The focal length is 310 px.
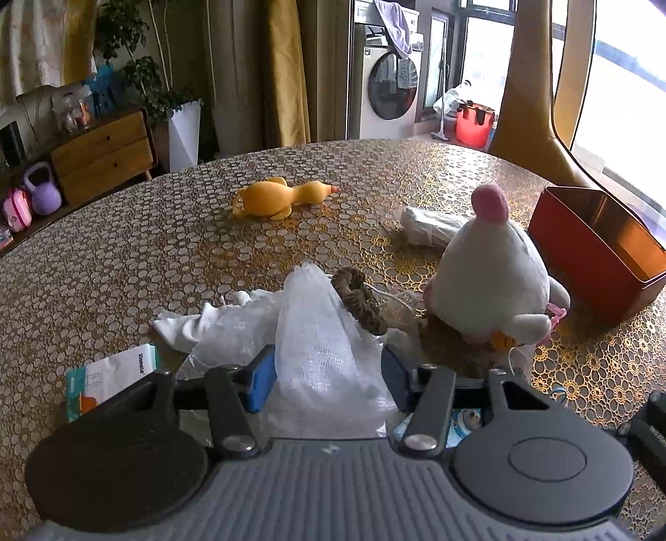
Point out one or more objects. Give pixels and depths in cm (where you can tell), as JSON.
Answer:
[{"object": "crumpled clear plastic bag", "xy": [329, 346]}, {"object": "brown scrunchie", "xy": [360, 300]}, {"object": "table", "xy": [104, 258], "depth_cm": 29.4}, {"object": "white card pack", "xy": [112, 375], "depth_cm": 16.8}, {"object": "red box", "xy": [599, 254]}, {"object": "yellow rubber duck", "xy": [279, 200], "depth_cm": 33.5}]

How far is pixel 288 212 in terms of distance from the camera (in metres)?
0.344

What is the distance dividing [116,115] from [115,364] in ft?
4.864

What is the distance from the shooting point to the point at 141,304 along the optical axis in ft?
0.811

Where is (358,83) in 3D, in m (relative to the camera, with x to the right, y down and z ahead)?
(0.155, -1.051, 1.463)

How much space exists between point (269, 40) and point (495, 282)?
1496 mm

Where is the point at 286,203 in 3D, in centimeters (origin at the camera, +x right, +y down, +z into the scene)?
(-4.9, -8.1, 34.0)

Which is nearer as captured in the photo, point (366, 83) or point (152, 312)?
point (152, 312)

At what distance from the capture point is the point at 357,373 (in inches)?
6.01

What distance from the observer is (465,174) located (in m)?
0.457

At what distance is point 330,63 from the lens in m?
1.281

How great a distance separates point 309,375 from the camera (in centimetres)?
13.3

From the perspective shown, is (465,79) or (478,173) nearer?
(478,173)

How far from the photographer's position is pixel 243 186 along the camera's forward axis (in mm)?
404

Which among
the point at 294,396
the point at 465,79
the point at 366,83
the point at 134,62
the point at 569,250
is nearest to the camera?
the point at 294,396

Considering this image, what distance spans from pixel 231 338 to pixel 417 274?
17.8 centimetres

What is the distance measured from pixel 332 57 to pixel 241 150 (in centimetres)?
70.4

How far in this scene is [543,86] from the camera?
0.566 m
